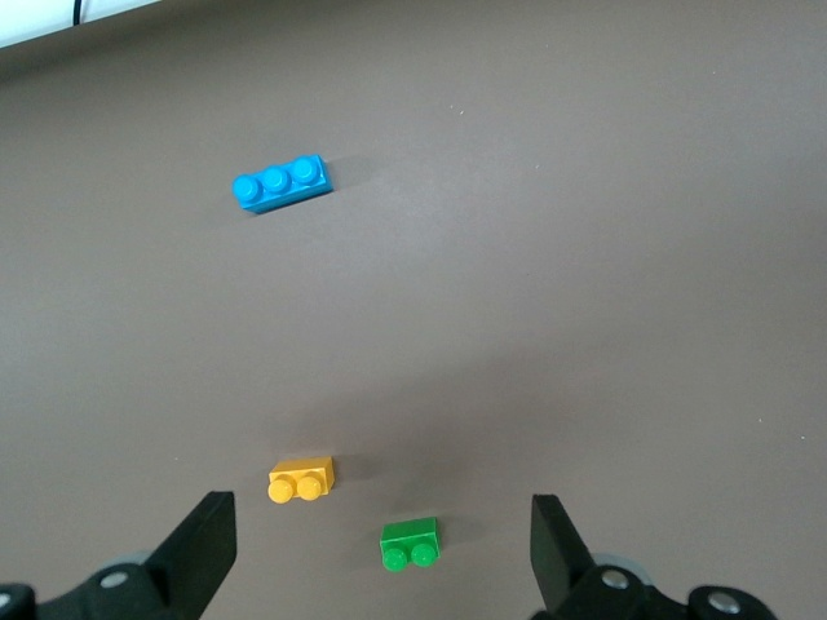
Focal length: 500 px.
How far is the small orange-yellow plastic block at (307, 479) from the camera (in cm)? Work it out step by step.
True size ≈ 6.7 cm
Endpoints: (270, 483), (333, 477)
Size in the image = √((333 - 270)² + (483 - 477)²) = 63 px
Depth = focal length × true size / size in the image = 500 × 6.7 / 63 = 53.2 cm
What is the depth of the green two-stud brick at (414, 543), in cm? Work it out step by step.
True size ≈ 6.2 cm
Endpoints: (382, 549), (438, 540)
Size in the image = √((438 - 382)² + (549 - 540)²) = 57 px
Depth = focal length × true size / size in the image = 500 × 6.2 / 57 = 54.4 cm
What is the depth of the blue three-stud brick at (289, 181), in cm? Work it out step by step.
True size ≈ 9.6 cm
Endpoints: (237, 198), (326, 170)
Size in the image = √((326 - 237)² + (198 - 170)²) = 93 px
Depth = focal length × true size / size in the image = 500 × 9.6 / 93 = 51.6 cm
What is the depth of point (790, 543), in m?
0.577
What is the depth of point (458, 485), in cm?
58.1
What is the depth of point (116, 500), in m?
0.593
